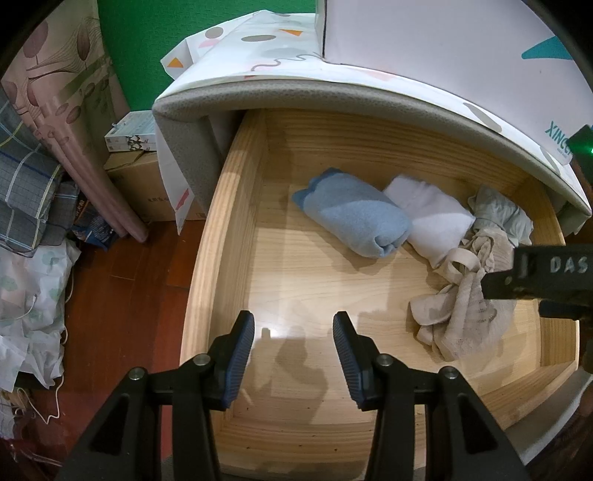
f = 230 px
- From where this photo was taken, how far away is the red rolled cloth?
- No red rolled cloth in view
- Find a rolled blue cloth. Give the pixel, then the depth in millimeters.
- (352, 211), 161 millimeters
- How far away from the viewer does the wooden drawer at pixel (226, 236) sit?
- 129 millimeters
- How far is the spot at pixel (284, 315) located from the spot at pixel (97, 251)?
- 758 millimeters
